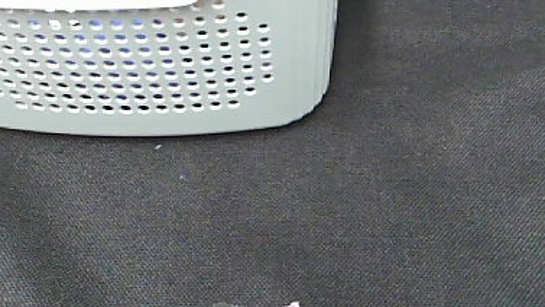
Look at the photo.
> Swinging the camera left or right would put the black table cloth at pixel (485, 47) farther from the centre of view. Which is it?
Left
> If you guide a person facing the camera toward the black table cloth at pixel (485, 47) by clock directions, with 12 straight ahead, is it closer to 9 o'clock or 3 o'clock?
9 o'clock
